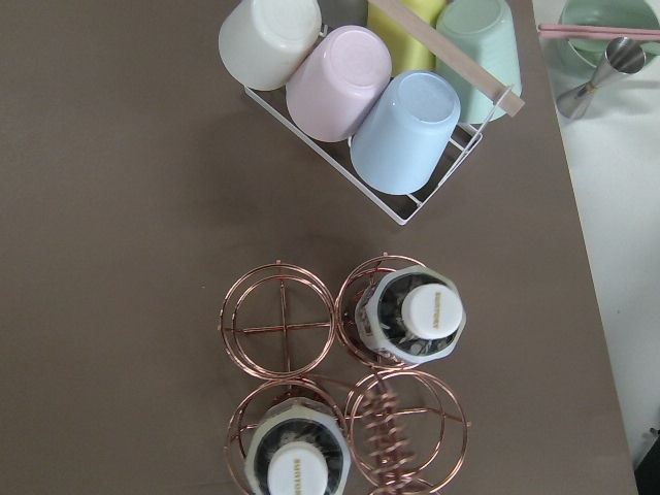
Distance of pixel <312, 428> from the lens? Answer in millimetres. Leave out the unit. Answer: 330
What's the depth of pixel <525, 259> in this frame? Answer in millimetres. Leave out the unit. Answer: 494
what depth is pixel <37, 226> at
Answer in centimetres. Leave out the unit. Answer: 47.7
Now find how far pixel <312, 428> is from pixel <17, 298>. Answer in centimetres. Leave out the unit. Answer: 32.8
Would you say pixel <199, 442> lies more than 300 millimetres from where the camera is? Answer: yes
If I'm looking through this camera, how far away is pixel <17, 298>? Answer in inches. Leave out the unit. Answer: 18.2
